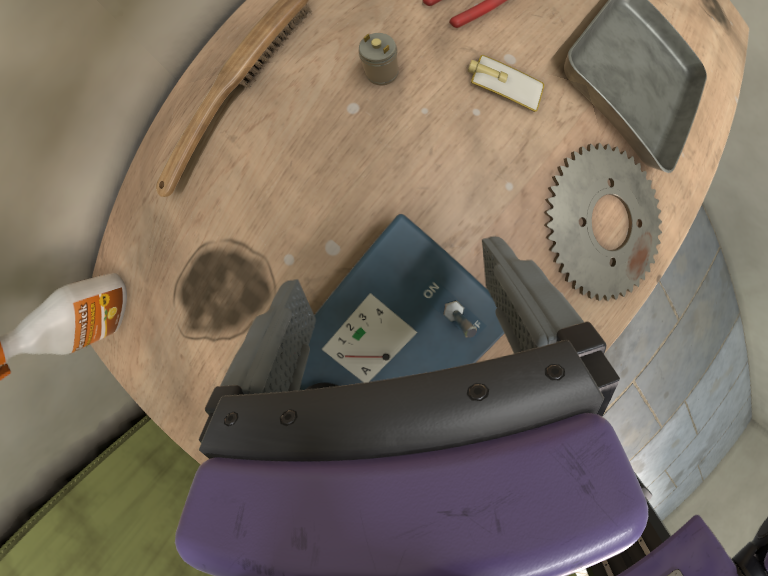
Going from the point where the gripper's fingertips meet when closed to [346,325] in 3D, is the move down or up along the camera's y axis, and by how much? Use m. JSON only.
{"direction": "down", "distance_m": 0.031}

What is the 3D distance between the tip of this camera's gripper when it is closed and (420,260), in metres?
0.060

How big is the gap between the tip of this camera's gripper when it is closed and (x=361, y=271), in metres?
0.063

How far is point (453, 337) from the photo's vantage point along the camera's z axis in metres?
0.217

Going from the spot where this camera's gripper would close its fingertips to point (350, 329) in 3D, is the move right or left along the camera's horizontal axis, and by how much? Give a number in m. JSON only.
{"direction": "left", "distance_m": 0.030}

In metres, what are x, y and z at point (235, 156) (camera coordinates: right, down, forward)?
(-0.156, -0.138, 0.268)

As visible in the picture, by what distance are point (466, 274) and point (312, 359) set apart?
5.34 inches

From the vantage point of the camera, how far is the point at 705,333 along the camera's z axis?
1.087 m

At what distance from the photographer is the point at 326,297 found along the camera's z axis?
0.292 meters

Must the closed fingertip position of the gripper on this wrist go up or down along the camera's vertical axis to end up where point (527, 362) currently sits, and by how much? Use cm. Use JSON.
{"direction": "down", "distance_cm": 2.0}

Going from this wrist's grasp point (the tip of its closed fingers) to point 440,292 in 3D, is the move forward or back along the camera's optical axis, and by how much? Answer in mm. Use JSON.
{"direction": "forward", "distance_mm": 57}

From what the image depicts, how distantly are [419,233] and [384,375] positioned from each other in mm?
112

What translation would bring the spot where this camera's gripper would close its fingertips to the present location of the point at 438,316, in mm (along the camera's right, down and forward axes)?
(35, 24, 61)

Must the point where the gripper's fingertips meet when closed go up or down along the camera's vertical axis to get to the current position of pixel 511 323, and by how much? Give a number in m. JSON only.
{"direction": "down", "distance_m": 0.018}

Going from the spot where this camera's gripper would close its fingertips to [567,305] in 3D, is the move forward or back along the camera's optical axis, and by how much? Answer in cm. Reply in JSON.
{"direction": "back", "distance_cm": 6.9}

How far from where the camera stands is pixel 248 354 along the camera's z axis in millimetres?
104

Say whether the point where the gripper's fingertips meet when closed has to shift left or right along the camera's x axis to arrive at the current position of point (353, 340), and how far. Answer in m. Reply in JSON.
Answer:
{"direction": "left", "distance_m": 0.028}

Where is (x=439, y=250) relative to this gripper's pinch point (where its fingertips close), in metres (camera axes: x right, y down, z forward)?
(0.034, -0.023, 0.051)

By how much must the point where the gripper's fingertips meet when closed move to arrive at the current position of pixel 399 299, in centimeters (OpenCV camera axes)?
(0.6, 1.1, 6.1)

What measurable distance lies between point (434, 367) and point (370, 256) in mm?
98
